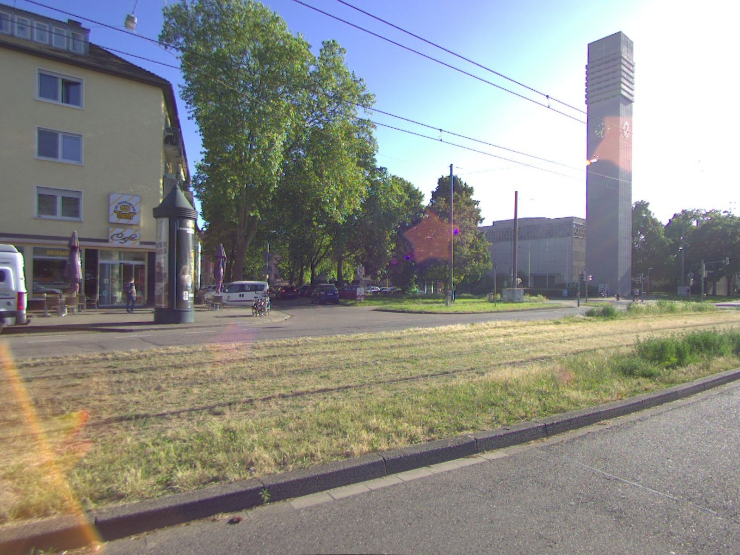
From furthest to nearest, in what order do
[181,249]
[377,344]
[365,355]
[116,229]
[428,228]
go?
[428,228] > [116,229] > [181,249] > [377,344] > [365,355]

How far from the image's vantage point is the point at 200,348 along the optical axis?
8.58m

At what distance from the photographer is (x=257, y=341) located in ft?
32.2

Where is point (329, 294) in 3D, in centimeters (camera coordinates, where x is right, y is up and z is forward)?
(-334, -133, 3683)

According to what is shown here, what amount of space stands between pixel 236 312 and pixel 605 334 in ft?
48.7

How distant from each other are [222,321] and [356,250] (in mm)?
42152

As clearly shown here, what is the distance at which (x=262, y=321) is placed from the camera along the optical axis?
54.1 ft

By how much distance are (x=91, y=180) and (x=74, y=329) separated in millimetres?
13424

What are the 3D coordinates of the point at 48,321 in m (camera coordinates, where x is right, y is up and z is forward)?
(-11.33, -1.48, 15.67)

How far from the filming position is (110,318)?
1622 centimetres

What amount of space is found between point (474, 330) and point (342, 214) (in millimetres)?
33092

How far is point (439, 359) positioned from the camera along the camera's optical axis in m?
7.84

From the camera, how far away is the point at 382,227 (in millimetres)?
48861

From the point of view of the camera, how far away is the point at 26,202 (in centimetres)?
2197

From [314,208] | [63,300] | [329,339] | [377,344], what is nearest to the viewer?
[377,344]

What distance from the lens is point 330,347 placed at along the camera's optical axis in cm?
896

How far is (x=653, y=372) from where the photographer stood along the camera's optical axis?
6951 millimetres

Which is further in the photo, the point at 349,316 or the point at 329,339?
the point at 349,316

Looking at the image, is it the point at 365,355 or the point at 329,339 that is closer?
the point at 365,355

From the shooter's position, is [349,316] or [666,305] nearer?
[349,316]

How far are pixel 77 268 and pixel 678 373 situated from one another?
23.5m

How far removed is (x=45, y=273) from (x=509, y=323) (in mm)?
22380

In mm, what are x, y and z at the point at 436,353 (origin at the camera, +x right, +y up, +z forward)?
(1255, -1381, 8675)
